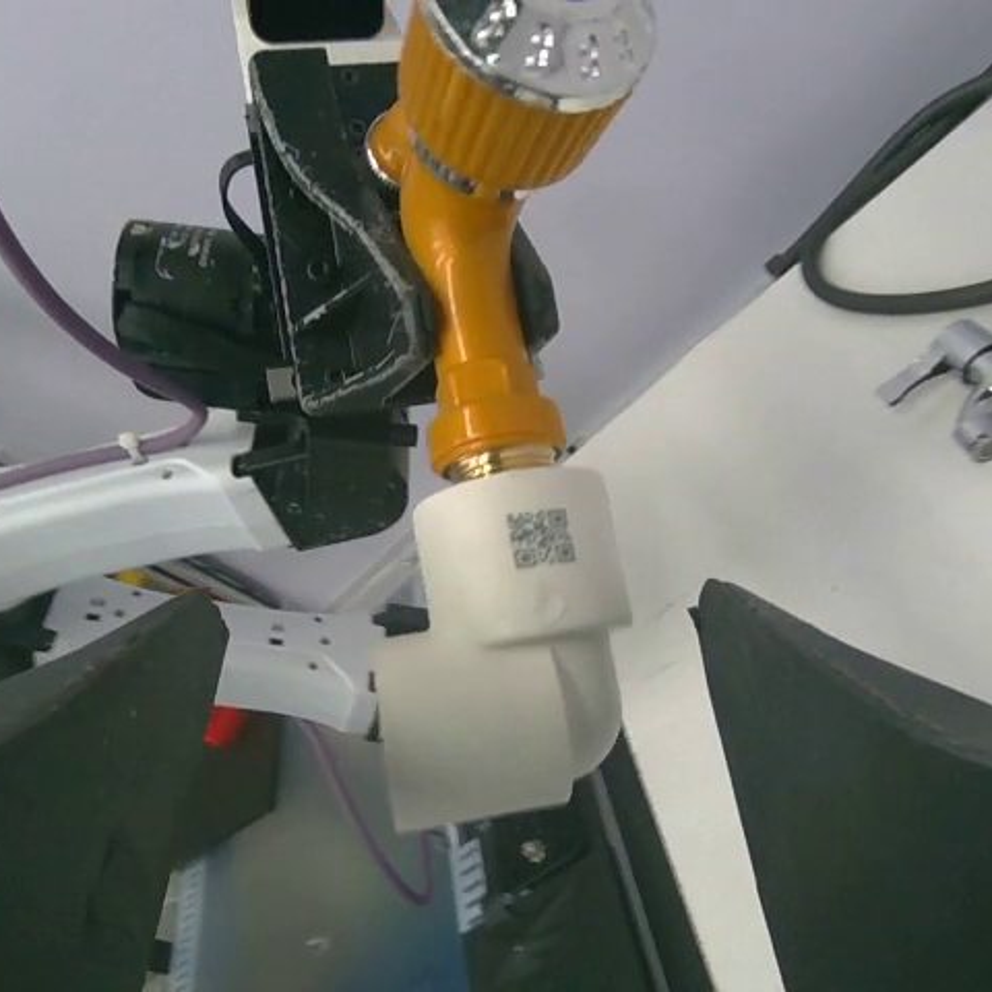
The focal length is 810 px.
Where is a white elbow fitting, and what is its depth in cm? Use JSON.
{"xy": [501, 711], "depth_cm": 13.1}
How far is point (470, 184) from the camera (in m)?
0.15
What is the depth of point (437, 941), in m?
0.56
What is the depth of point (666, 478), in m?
0.62
